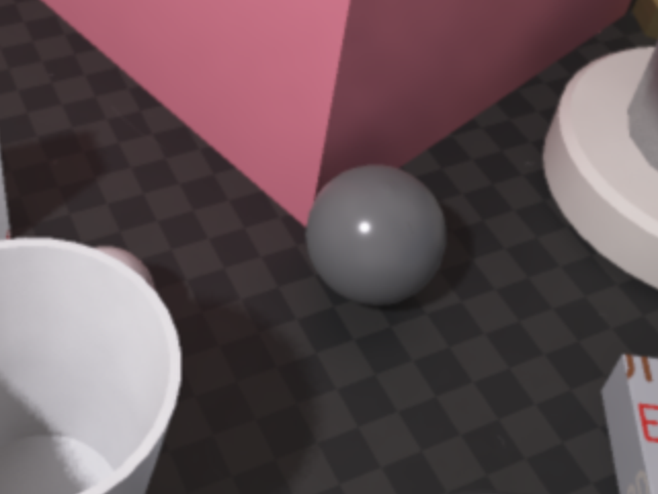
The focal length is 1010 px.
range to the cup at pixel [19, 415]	36.2cm
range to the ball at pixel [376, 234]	39.4cm
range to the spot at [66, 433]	37.2cm
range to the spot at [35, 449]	36.8cm
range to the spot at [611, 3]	56.5cm
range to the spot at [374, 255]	39.5cm
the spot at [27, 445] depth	36.9cm
